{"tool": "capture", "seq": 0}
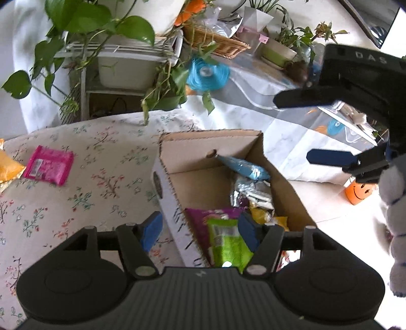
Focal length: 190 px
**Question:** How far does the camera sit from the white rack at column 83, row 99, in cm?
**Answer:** Approximately 48.5 centimeters

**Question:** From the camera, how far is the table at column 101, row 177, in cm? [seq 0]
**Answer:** Approximately 26.7 centimeters

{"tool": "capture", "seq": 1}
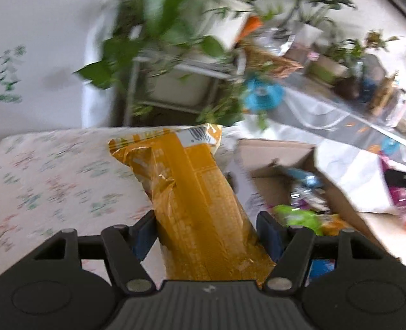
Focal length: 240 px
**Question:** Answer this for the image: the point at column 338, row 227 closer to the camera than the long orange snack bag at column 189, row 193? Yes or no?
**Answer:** No

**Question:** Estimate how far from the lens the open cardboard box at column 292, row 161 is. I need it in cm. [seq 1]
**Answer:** Approximately 44.7 centimeters

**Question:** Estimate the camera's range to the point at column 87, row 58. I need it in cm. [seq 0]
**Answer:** Approximately 22.6 centimeters

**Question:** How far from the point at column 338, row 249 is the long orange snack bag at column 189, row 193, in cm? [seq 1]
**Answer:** Approximately 7.4 centimeters

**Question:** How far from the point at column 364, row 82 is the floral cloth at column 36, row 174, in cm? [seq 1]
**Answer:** Approximately 107.3 centimeters

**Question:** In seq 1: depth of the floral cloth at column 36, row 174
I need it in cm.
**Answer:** Approximately 31.5 centimeters

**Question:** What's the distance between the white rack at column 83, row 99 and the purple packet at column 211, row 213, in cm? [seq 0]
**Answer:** Approximately 53.3 centimeters

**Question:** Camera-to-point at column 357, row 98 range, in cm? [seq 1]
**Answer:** Approximately 78.4 centimeters

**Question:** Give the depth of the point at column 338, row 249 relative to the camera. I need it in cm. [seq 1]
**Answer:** Approximately 7.6 centimeters

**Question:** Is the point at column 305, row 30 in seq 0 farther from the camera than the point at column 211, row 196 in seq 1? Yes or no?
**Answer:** Yes

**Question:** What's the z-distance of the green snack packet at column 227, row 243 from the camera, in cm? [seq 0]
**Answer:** Approximately 19.6 centimeters

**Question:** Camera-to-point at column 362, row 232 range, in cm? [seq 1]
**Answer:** Approximately 33.4 centimeters

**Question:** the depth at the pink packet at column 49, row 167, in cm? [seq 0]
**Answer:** Approximately 22.9 centimeters

